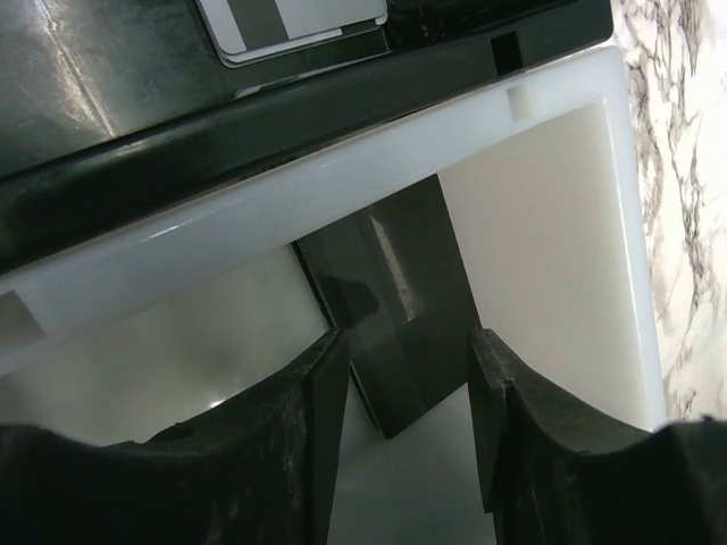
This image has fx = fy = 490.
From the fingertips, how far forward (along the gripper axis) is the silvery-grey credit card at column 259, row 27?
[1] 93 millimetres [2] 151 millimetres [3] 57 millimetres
3
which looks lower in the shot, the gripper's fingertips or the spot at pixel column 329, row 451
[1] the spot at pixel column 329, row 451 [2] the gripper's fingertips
1
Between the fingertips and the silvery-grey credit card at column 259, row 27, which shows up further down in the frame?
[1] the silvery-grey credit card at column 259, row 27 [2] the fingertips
2
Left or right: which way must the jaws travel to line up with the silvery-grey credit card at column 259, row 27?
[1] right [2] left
2
